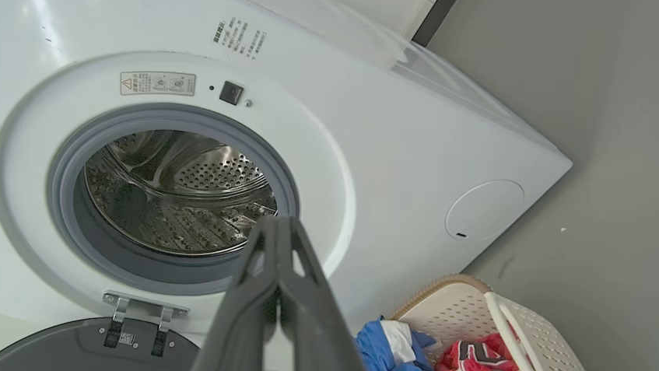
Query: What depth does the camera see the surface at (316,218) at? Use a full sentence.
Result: The distance between the lens and the surface at (316,218) is 560mm.
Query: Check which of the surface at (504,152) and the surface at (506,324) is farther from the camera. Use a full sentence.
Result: Of the two, the surface at (504,152) and the surface at (506,324), the farther is the surface at (504,152).
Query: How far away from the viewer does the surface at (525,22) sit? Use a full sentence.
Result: In this image, the depth of the surface at (525,22) is roughly 788mm.
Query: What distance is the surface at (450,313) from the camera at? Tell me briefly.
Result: From the lens, the surface at (450,313) is about 571mm away.
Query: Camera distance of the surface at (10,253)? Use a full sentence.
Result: From the viewpoint of this photo, the surface at (10,253) is 491mm away.
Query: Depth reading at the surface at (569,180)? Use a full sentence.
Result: The distance from the camera to the surface at (569,180) is 603mm.
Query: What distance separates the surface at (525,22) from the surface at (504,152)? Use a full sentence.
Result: Measured point to point, the surface at (525,22) and the surface at (504,152) are 394mm apart.
